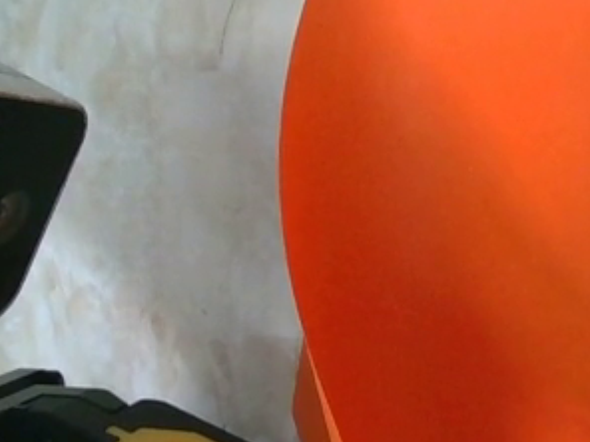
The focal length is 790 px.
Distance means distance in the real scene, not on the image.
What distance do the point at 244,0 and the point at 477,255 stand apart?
0.290ft

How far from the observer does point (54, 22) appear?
279 millimetres

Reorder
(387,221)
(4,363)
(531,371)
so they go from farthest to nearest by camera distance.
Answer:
(4,363) > (387,221) > (531,371)

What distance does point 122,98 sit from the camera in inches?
9.14

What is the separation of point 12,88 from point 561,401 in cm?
8.5

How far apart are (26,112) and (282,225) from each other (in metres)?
0.06

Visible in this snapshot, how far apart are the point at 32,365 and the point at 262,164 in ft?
0.63

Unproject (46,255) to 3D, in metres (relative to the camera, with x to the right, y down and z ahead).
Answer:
(-0.089, 0.013, 0.300)

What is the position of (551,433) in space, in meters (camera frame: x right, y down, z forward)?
(0.035, 0.029, 0.102)

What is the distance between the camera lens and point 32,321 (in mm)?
318

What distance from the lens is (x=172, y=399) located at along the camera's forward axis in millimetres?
214

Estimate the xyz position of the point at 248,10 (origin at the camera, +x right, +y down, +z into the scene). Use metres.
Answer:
(-0.010, -0.045, 0.171)

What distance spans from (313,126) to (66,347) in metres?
0.18

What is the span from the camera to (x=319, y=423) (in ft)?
0.51

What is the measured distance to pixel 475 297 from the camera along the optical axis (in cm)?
11.3

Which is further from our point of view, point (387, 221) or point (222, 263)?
point (222, 263)

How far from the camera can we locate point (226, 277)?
0.18 meters

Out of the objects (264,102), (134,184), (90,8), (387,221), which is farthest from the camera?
(90,8)

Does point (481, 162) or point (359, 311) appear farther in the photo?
point (359, 311)

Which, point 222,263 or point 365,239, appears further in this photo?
point 222,263

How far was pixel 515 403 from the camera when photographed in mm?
108

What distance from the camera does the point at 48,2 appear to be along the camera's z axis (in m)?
0.28
